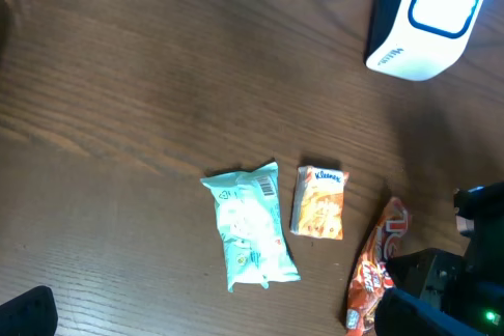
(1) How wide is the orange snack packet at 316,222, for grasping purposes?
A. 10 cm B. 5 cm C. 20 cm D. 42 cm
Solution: B
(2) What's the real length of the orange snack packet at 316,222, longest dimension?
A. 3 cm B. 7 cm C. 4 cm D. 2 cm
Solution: B
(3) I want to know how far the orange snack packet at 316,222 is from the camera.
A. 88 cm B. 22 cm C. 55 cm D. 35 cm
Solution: D
